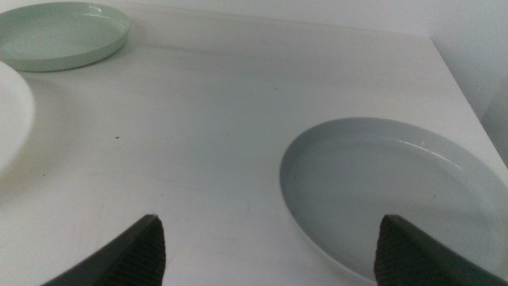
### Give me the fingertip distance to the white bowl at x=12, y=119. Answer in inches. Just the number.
13.3

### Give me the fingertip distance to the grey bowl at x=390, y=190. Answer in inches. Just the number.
8.5

